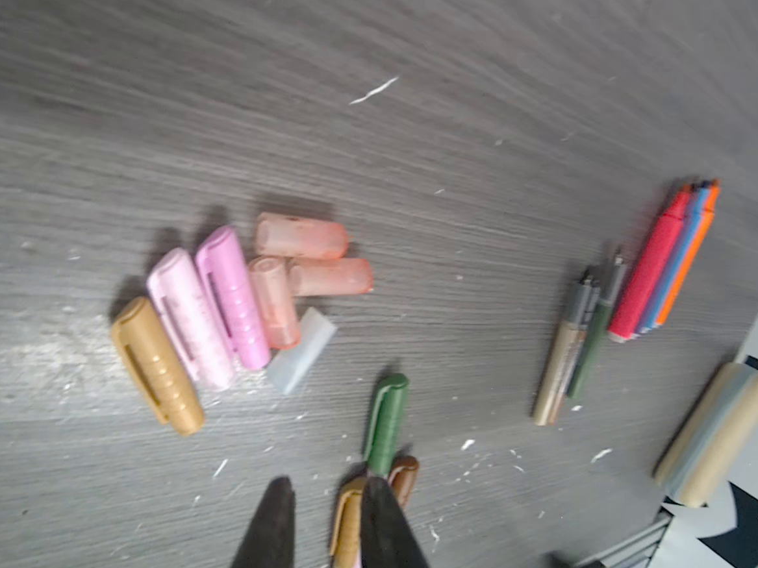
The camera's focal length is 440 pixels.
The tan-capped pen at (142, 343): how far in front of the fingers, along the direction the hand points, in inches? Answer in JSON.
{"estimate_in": 2.6}
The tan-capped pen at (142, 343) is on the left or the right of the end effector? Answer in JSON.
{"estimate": "left"}
